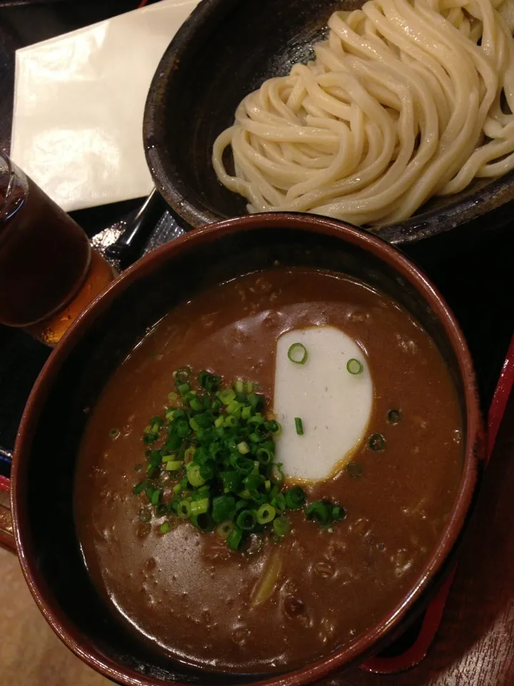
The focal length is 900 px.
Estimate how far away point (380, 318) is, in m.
0.347
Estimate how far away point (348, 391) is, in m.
0.340
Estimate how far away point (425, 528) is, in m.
0.308
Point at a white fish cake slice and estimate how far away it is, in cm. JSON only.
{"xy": [320, 402], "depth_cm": 34.4}
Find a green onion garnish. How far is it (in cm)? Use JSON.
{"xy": [218, 461], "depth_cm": 33.0}
